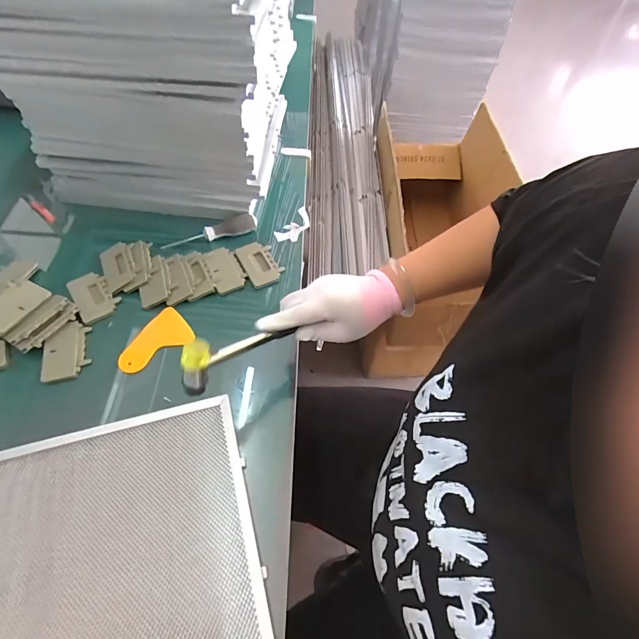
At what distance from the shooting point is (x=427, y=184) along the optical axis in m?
1.083

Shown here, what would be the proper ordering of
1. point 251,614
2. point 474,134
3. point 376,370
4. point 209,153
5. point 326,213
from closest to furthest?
point 251,614
point 209,153
point 326,213
point 474,134
point 376,370

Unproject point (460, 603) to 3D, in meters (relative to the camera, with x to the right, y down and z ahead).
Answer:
(0.083, 0.168, 0.223)

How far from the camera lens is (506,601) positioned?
205 mm

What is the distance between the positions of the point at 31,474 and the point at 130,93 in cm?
46.7

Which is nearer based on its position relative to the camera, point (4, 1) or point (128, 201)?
point (4, 1)

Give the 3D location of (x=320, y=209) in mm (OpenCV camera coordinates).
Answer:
(2, -268, 922)

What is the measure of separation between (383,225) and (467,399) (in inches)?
29.23

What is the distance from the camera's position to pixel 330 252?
35.71 inches

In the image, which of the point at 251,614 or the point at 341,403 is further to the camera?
the point at 341,403

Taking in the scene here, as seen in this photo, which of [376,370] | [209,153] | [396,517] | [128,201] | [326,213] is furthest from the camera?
[376,370]

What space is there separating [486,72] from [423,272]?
3.863 ft

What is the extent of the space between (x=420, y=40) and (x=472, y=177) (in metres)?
0.499

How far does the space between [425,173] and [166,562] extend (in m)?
1.093

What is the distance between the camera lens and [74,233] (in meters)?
0.693

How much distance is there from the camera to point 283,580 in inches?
15.49

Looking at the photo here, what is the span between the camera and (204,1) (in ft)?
1.227

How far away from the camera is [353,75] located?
50.44 inches

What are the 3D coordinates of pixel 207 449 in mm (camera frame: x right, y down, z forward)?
(-132, 153, 446)

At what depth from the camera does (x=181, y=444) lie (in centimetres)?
44.5

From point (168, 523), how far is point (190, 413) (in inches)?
4.62

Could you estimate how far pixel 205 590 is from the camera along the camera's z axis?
14.67 inches

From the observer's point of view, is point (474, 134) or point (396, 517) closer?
point (396, 517)
